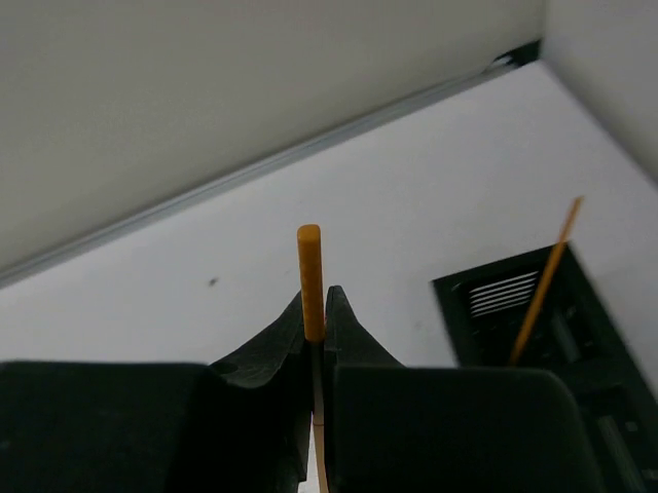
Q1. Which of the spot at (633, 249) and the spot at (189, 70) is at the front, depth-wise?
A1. the spot at (633, 249)

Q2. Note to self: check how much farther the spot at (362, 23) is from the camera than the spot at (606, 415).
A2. 9.3 inches

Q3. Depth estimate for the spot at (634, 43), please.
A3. 16.0 inches

